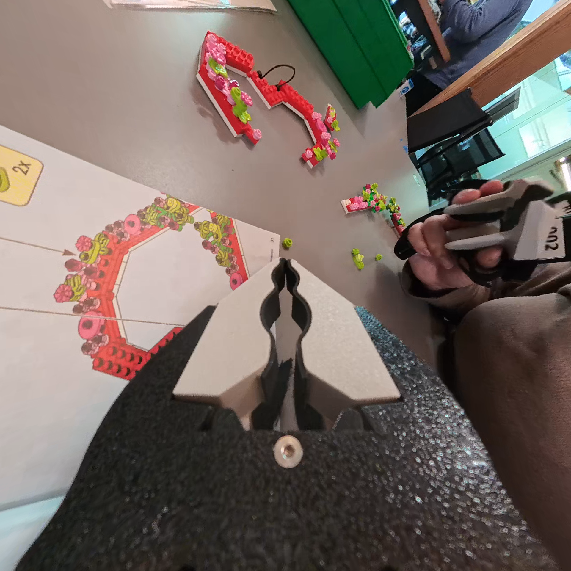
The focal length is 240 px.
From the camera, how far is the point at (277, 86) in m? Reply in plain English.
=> Seen from the camera, the point at (277, 86) lies at a depth of 0.242 m.
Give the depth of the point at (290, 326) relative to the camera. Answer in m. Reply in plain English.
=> Along the camera's viewing axis, the point at (290, 326) is 0.164 m out.
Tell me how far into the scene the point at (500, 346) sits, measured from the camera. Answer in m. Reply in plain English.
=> The camera sees the point at (500, 346) at a depth of 0.275 m.
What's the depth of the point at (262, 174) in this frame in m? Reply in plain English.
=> The distance between the lens and the point at (262, 174) is 0.196 m.
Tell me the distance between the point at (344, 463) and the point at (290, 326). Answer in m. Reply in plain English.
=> Between the point at (344, 463) and the point at (290, 326), the distance is 0.116 m.
